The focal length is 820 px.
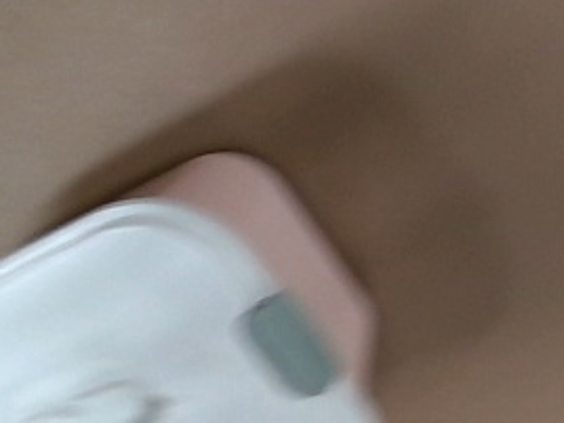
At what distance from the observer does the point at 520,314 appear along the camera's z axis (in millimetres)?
596

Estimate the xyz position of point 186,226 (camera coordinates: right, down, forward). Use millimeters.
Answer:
(-48, 8, 447)

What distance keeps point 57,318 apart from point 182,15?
210 mm

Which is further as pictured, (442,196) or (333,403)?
(442,196)

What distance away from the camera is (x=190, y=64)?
0.57 meters

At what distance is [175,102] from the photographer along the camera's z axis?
59.0 centimetres

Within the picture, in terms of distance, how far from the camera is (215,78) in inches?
22.61

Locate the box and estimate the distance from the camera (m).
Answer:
[142, 348], 0.493 m

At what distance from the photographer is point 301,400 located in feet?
1.58

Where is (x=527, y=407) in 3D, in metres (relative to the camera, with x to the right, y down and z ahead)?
(0.197, 0.159, 0.634)

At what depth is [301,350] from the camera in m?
0.46

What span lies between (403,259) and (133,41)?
0.24 m

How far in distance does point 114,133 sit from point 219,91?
89mm

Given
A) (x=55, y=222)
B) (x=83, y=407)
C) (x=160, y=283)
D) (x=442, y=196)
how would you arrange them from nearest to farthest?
1. (x=160, y=283)
2. (x=83, y=407)
3. (x=442, y=196)
4. (x=55, y=222)

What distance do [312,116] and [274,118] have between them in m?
0.03

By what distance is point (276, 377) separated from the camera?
1.562ft

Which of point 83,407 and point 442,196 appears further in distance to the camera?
point 442,196

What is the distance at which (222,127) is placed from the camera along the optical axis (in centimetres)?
59.0
